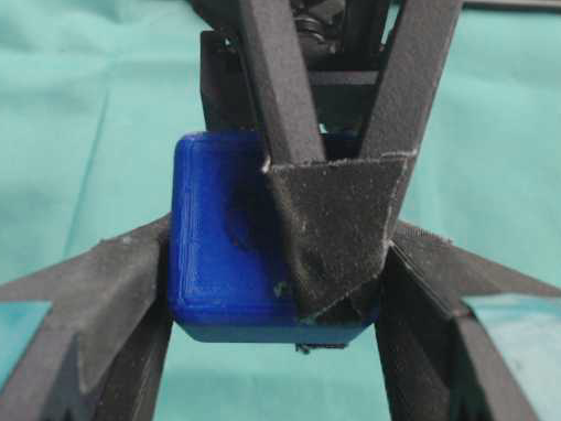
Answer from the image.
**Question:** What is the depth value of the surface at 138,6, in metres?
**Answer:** roughly 0.603 meters

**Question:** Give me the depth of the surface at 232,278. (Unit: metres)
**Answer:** roughly 0.122 meters

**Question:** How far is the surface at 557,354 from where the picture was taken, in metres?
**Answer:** roughly 0.091 meters

